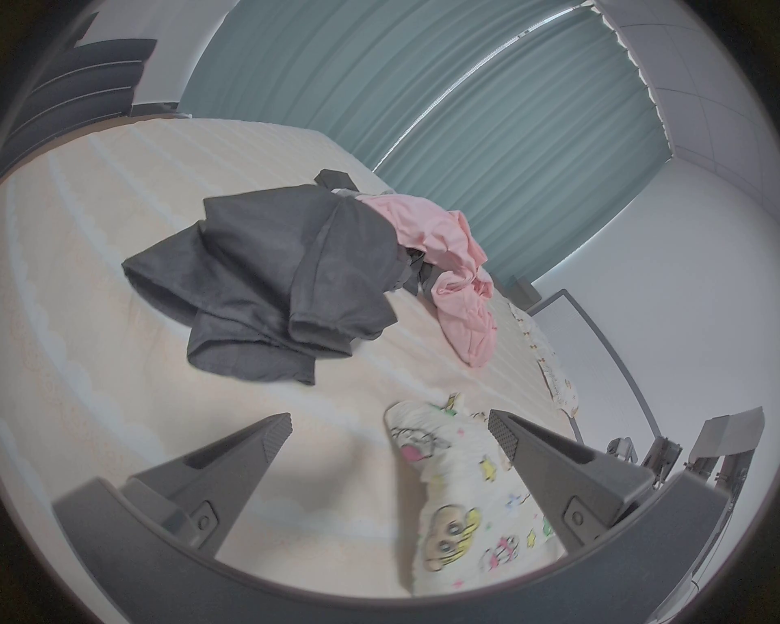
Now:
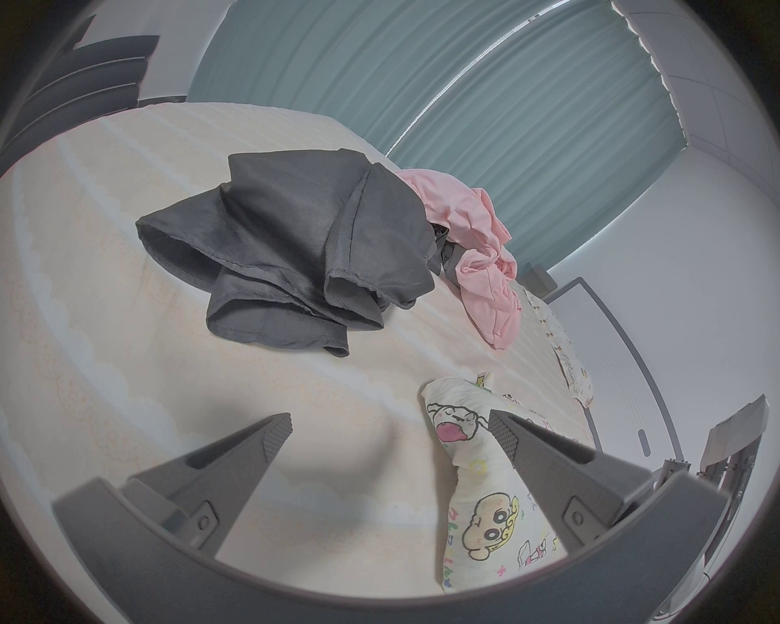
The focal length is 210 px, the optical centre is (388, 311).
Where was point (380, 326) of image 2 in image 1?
[349, 354]
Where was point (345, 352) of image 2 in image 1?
[312, 383]
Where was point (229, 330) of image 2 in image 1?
[207, 364]
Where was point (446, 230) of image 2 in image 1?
[422, 254]
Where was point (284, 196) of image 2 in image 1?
[255, 238]
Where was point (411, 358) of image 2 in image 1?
[379, 383]
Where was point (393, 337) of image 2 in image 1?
[362, 364]
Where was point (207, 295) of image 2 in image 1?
[188, 330]
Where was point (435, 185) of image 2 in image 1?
[410, 211]
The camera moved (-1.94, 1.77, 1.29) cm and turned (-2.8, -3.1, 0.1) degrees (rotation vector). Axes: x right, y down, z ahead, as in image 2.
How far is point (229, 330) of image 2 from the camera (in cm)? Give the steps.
In image 1: (207, 364)
Lens distortion: too large to triangulate
Depth ~ 9.9 cm
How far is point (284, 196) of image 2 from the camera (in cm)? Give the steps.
In image 1: (255, 238)
Lens distortion: too large to triangulate
Depth ~ 11.7 cm
